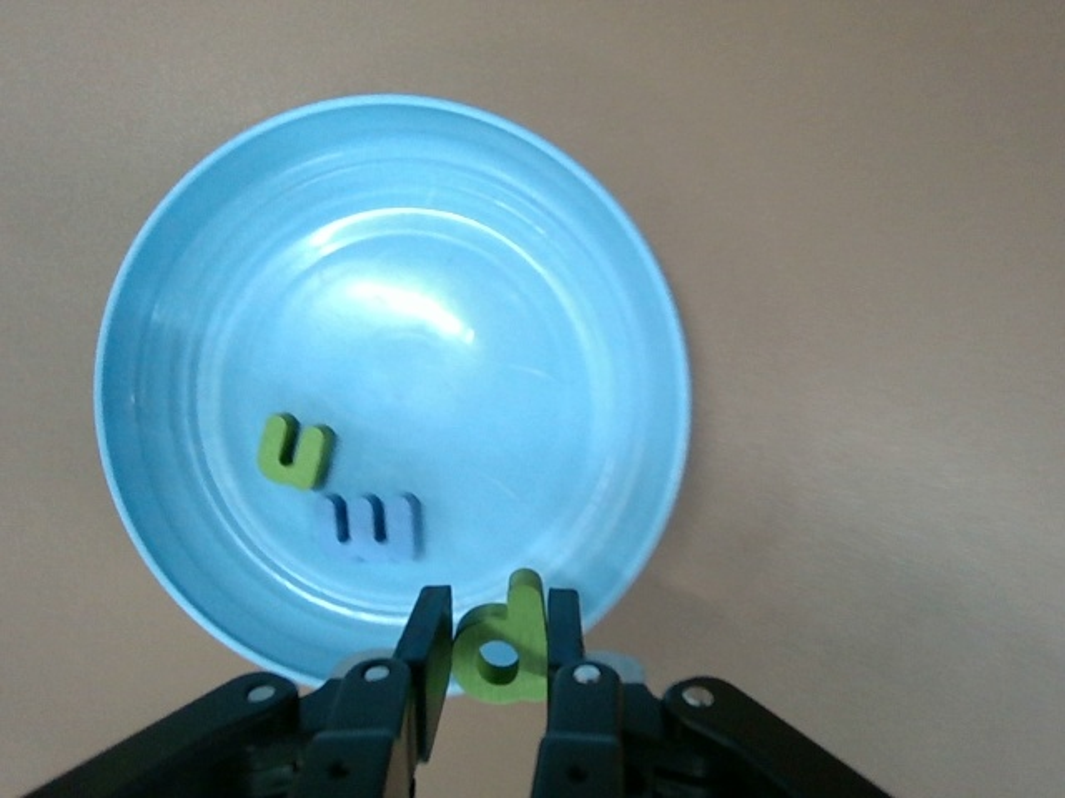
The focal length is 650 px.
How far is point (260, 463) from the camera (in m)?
0.229
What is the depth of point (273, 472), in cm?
22.9
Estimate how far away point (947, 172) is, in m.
0.222
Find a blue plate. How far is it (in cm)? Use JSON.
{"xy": [390, 270], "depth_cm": 23.0}
